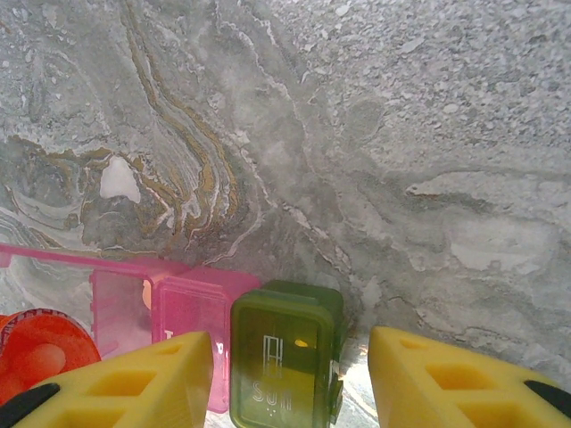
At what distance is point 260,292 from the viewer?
0.312ft

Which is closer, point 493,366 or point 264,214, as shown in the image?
point 493,366

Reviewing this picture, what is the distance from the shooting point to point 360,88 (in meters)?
0.101

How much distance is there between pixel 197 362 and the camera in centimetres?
8.1

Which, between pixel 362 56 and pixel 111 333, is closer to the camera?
pixel 362 56

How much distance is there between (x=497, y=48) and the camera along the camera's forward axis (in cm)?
8.8

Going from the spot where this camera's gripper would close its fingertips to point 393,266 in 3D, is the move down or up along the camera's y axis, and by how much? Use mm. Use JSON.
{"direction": "up", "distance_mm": 20}

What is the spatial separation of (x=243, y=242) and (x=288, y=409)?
53mm

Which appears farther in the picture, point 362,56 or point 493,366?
point 362,56

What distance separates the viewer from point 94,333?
14.9 centimetres

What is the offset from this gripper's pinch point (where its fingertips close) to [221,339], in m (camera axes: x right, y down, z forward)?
(-0.020, 0.001, 0.007)

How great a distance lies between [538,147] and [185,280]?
0.339 feet

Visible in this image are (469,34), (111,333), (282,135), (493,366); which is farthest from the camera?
(111,333)

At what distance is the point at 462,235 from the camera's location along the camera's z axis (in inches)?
3.75

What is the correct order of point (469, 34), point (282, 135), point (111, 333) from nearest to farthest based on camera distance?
point (469, 34) → point (282, 135) → point (111, 333)

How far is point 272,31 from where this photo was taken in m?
0.109

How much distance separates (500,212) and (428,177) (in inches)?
0.80

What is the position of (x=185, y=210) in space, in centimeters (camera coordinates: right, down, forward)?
(-3.7, -0.1, 12.8)

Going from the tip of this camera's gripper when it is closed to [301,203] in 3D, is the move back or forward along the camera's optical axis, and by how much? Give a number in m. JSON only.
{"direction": "forward", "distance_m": 0.018}

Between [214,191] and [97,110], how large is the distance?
6.3 cm

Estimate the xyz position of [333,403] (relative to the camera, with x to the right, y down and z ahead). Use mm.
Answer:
(13, 53, 98)

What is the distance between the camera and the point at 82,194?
0.147m

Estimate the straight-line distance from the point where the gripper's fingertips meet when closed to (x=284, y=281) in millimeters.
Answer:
26

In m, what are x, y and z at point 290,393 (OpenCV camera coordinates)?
(0.001, 0.047, 0.092)

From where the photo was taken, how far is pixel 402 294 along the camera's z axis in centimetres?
10.3

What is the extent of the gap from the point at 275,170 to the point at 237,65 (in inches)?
1.46

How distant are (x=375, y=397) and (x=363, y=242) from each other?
0.042 metres
